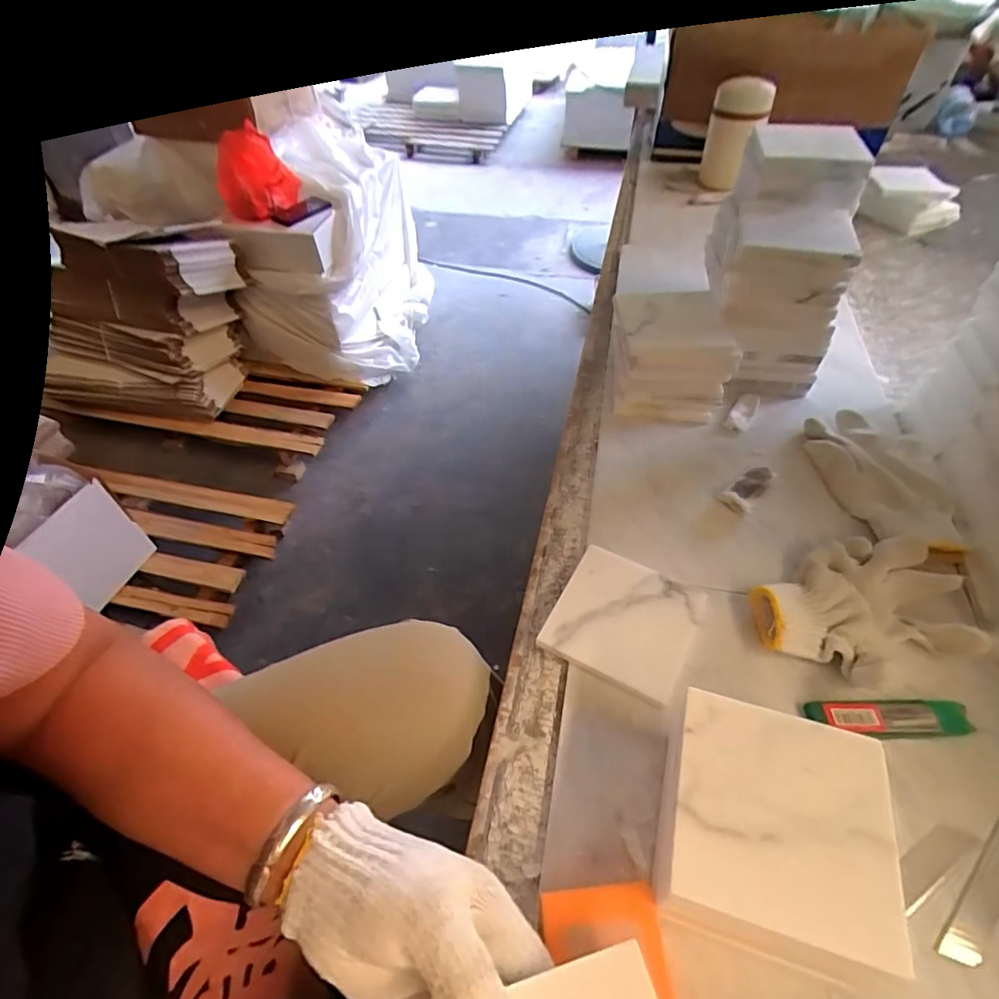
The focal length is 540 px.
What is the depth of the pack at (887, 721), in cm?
36.7
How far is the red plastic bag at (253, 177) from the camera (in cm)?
142.9
